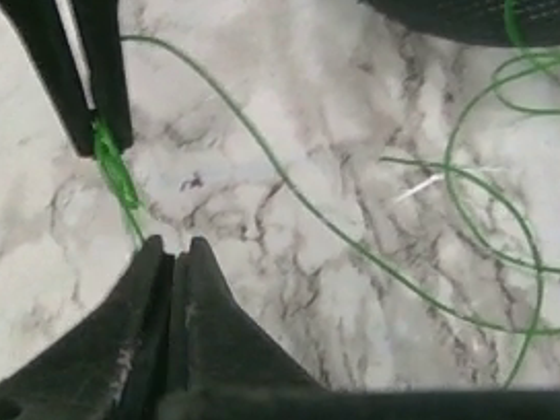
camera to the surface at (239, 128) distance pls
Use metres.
About 0.336 m.
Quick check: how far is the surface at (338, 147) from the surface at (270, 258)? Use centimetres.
The distance is about 5.3 cm.
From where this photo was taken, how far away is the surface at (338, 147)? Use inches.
Roughly 12.8 in.
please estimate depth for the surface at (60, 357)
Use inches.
Looks like 3.5 in.
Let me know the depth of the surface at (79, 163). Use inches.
About 13.6 in from the camera.
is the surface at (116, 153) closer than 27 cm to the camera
yes
